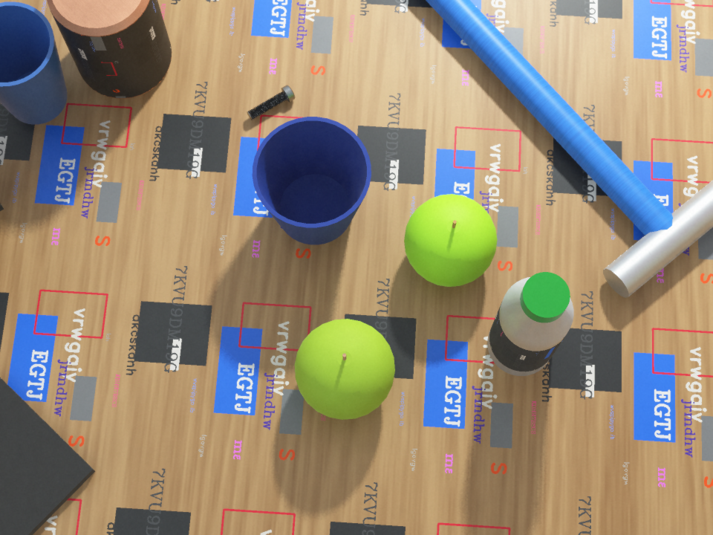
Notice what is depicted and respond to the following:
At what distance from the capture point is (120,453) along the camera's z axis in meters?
0.887

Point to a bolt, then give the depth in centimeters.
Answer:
(272, 102), 95.9 centimeters

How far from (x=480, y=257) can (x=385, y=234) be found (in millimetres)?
89

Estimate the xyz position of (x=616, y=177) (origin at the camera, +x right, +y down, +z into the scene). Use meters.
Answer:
(0.192, -0.067, 0.924)

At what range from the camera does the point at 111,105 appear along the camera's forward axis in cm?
96.7

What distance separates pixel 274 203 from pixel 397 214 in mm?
95

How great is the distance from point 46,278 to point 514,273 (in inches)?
13.65

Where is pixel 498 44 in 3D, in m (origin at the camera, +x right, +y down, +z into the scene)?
(0.109, -0.170, 0.955)

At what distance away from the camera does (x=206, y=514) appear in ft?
2.871

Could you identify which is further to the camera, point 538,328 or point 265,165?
point 265,165

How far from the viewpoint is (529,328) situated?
0.806 metres

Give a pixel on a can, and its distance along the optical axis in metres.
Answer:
(115, 43), 0.881 metres

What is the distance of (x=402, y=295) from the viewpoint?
0.922m

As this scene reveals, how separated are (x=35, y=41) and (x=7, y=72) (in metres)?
0.040

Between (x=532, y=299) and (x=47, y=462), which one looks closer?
(x=532, y=299)

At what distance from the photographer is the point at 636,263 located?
90.2cm

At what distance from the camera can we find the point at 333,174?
0.939 metres

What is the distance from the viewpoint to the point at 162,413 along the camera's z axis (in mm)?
896
